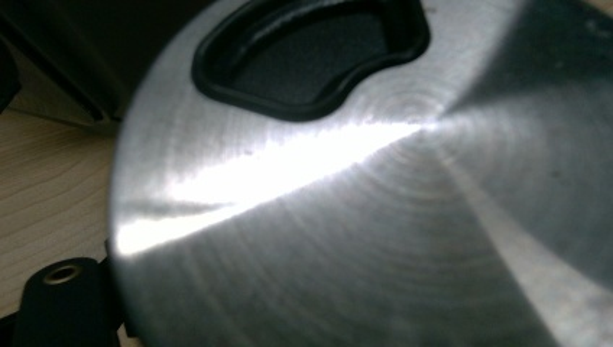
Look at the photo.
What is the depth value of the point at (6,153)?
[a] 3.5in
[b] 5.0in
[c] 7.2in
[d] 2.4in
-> c
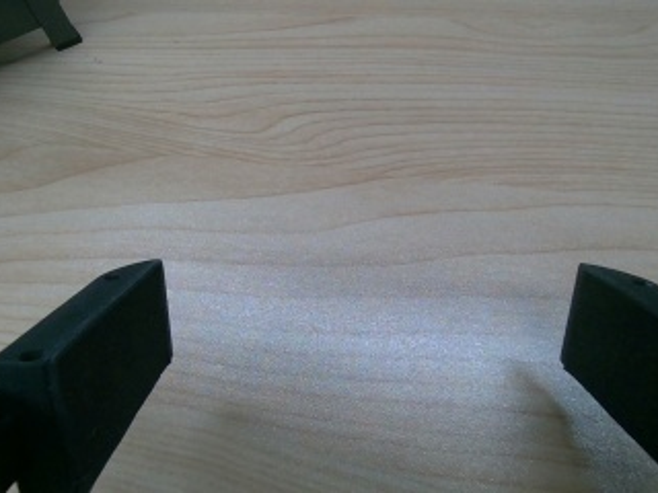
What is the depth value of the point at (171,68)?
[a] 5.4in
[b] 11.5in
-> a
